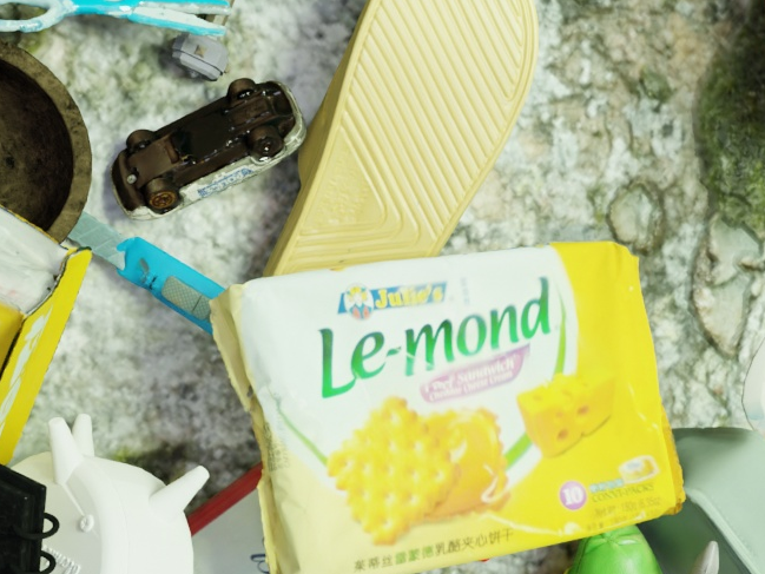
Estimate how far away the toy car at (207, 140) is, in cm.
59.8
